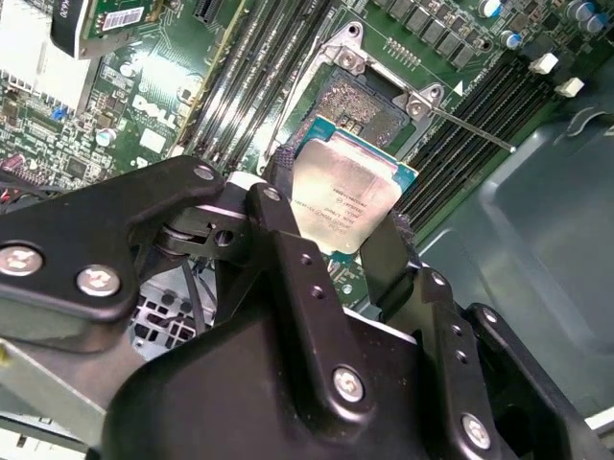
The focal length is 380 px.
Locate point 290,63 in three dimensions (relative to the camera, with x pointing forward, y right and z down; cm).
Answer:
(20.3, -0.8, -8.8)

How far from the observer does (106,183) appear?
8.3cm

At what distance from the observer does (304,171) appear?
14.0 cm

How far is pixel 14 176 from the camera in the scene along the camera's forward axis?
24.4 centimetres

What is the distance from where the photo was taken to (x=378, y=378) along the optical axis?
7.6 centimetres

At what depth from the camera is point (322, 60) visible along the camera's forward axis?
0.662 feet

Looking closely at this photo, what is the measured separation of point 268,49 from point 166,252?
0.466 ft

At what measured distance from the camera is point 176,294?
0.32 meters

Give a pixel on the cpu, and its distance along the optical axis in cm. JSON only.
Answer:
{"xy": [344, 196], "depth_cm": 14.5}

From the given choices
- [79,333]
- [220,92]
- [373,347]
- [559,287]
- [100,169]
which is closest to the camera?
[79,333]

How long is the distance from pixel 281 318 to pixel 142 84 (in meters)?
0.19

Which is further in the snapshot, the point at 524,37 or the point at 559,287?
the point at 524,37

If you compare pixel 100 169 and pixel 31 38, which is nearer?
pixel 31 38

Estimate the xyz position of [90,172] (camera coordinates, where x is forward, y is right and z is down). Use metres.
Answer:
(0.246, -0.140, -0.036)

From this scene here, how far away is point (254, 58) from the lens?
0.661 ft

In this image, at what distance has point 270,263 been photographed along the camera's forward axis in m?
0.09

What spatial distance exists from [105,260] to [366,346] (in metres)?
0.06

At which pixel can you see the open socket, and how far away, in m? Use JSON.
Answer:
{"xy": [356, 102], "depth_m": 0.212}

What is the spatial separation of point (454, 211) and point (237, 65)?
16.2 centimetres
